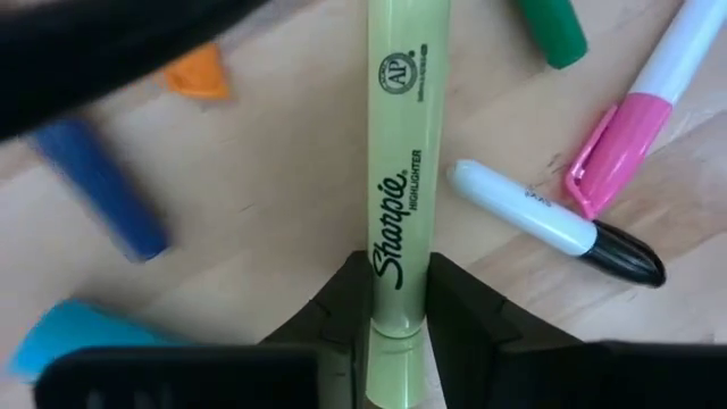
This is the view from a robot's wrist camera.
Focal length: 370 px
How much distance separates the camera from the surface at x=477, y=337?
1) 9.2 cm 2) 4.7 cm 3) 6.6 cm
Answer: 3) 6.6 cm
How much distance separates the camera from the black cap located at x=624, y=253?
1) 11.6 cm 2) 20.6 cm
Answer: 1) 11.6 cm
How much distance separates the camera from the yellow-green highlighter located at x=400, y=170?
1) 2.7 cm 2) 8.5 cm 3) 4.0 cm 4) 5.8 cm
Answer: 2) 8.5 cm
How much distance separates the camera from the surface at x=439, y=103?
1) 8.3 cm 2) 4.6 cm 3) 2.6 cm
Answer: 1) 8.3 cm
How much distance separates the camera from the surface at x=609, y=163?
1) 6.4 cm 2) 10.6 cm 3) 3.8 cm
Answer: 2) 10.6 cm
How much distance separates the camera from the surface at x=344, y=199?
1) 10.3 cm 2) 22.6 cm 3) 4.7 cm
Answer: 1) 10.3 cm
